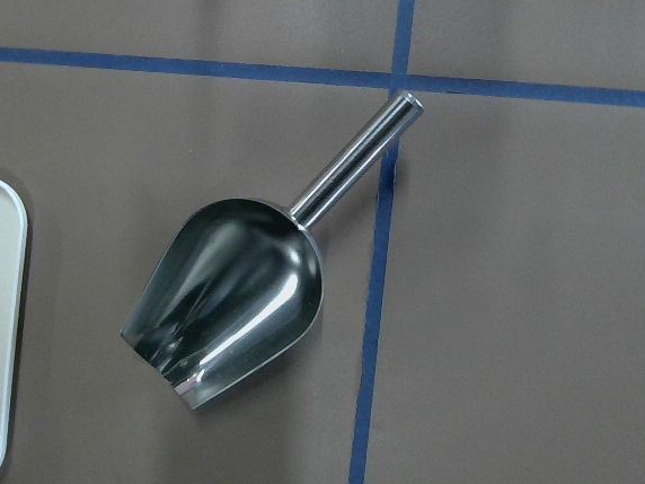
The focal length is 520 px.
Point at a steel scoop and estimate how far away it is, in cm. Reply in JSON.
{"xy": [233, 295], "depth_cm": 32.3}
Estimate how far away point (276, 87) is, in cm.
34.6
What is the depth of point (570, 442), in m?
0.329
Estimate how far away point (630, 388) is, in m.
0.325
